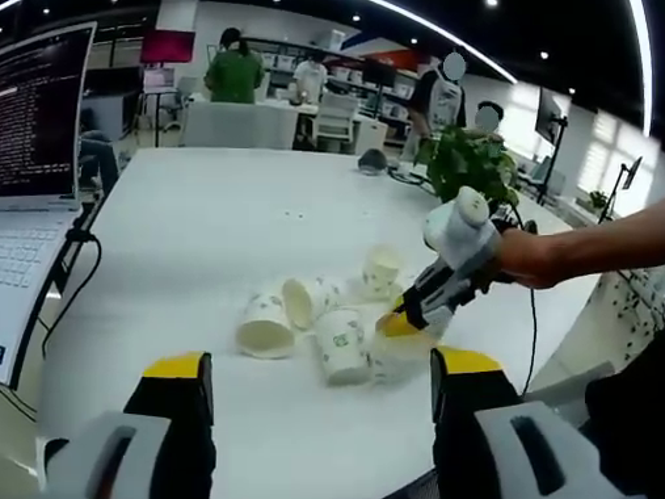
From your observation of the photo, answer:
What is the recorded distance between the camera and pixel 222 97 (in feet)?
6.29

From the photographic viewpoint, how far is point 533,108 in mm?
4145

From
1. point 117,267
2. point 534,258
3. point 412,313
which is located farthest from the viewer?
point 117,267

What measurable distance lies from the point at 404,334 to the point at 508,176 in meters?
0.74

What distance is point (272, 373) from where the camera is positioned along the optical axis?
32.9cm

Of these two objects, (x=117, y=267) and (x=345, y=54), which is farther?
(x=345, y=54)

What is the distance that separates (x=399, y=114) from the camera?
4.96 meters

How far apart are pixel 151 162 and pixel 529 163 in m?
6.21

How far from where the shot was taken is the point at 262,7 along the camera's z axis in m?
3.44

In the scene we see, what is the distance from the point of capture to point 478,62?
4629mm

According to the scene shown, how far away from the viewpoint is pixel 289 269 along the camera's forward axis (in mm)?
510

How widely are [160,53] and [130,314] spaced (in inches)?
106.79

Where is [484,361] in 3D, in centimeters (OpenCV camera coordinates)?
(5.9, 4.4, 8.9)

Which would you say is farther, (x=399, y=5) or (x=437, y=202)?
(x=399, y=5)

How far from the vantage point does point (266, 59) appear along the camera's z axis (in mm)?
3908

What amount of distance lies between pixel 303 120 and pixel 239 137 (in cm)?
215.6

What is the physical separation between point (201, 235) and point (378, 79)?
13.314 feet

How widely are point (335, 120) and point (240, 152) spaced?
2221 millimetres

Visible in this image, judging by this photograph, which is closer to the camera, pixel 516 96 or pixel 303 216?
pixel 303 216

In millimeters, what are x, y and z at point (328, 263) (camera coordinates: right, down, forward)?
(-8, 28, 554)

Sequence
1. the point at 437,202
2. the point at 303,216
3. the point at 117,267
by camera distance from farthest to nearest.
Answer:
the point at 437,202, the point at 303,216, the point at 117,267

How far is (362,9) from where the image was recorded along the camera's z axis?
3692 mm

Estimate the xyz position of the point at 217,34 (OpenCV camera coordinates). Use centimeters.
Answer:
(-198.8, -368.6, 341.9)
